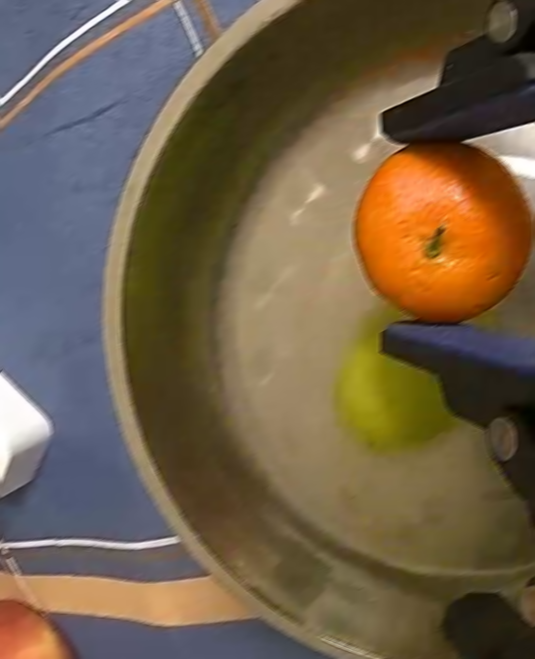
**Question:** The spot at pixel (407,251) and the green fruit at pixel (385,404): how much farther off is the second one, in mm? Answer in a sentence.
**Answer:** Depth difference is 68 millimeters.

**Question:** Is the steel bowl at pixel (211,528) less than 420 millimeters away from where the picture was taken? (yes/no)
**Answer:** yes

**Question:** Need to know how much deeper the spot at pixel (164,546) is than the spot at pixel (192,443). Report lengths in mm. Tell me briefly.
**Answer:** 34 millimeters farther.

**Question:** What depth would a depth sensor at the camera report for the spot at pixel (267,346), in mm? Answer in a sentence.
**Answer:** The depth is 192 millimeters.

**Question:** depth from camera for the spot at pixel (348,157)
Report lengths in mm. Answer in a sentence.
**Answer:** It's roughly 167 millimeters from the lens.

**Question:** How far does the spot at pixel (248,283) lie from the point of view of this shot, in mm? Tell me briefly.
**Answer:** About 187 millimeters from the camera.

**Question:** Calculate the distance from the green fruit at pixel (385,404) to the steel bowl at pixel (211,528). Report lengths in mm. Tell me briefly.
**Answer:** roughly 73 millimeters

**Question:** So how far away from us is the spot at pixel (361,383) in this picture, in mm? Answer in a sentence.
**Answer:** The camera is 179 millimeters from the spot at pixel (361,383).

